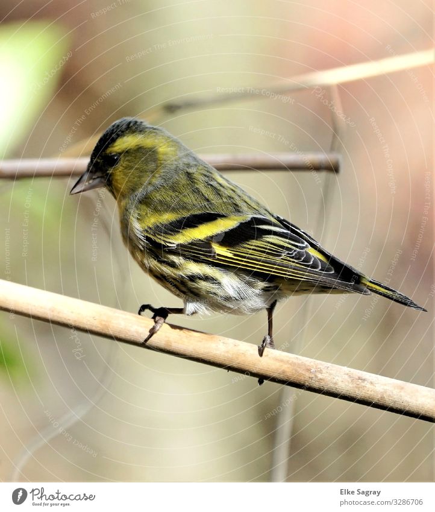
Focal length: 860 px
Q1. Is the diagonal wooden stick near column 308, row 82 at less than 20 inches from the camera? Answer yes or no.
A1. yes

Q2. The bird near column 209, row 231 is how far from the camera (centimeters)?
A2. 27.0 centimeters

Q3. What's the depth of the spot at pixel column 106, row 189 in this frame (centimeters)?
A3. 28.4 centimeters

